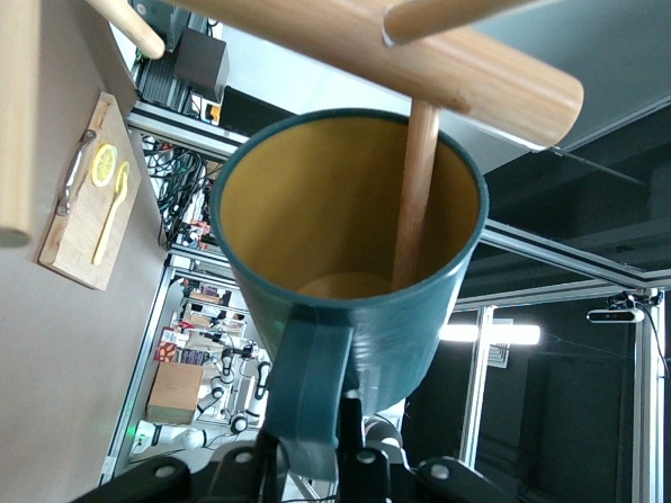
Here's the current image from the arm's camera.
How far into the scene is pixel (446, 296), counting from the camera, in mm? approx. 123 mm
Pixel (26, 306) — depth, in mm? approx. 523 mm
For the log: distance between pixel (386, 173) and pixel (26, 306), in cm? approx. 53.7 cm
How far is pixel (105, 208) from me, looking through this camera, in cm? approx. 68.3 cm
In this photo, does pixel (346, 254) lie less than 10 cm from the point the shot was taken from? no
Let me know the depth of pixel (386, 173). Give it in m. approx. 0.166 m
